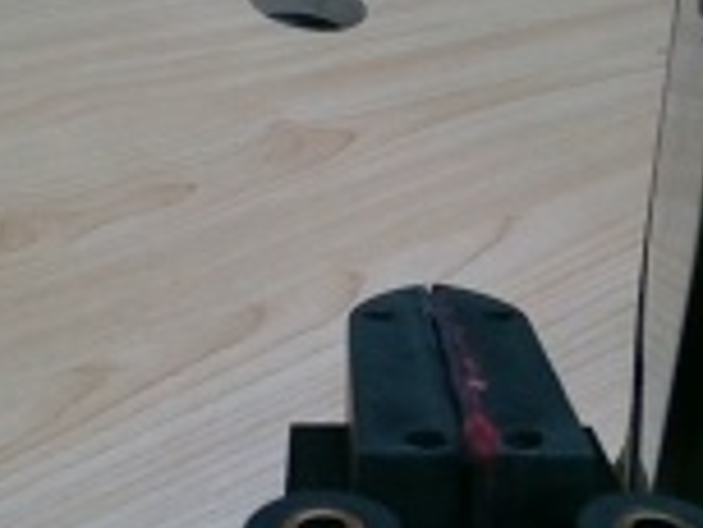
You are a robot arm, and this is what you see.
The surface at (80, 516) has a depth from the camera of twenty-one centimetres.
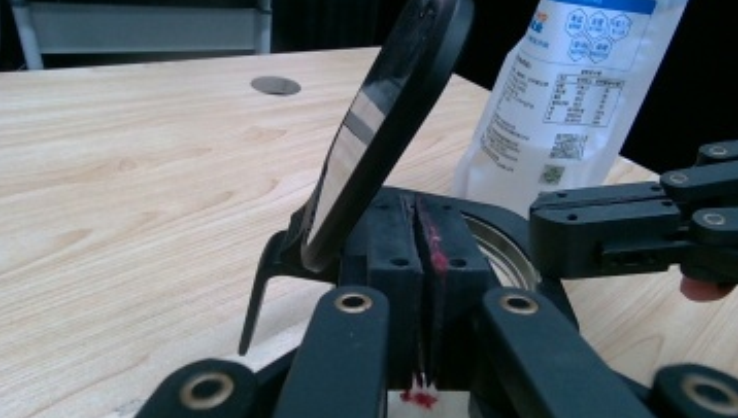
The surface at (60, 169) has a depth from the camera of twenty-eight centimetres.
